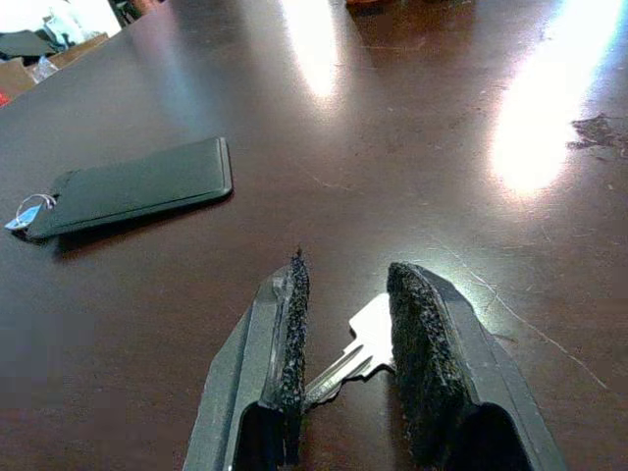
Query: Which lies at a shorter distance from the camera: the spot at (x=497, y=428) or the key?
Result: It's the spot at (x=497, y=428).
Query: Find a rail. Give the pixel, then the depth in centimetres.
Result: I can't tell, because I don't see any rail.
